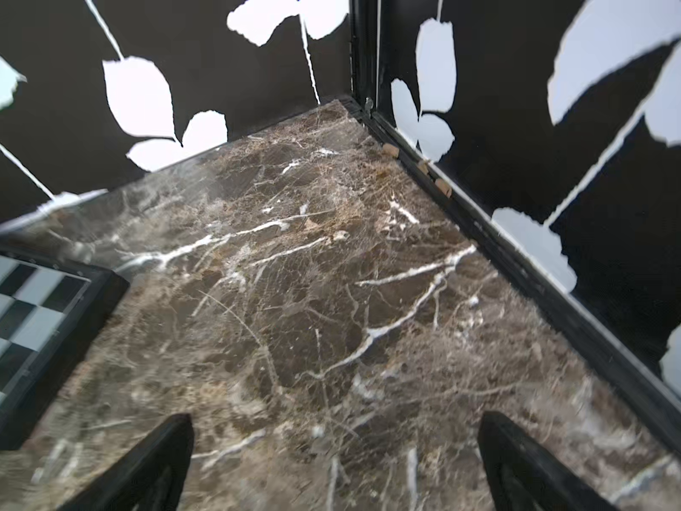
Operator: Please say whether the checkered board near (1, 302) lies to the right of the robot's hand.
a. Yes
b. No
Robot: b.
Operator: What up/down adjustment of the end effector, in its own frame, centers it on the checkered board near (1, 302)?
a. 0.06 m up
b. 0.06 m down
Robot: b.
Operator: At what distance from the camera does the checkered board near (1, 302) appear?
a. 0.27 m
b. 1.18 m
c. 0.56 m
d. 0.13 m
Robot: a.
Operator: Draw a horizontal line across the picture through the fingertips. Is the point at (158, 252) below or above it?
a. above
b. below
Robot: a.
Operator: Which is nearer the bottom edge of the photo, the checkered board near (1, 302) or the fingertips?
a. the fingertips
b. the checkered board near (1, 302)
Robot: a.
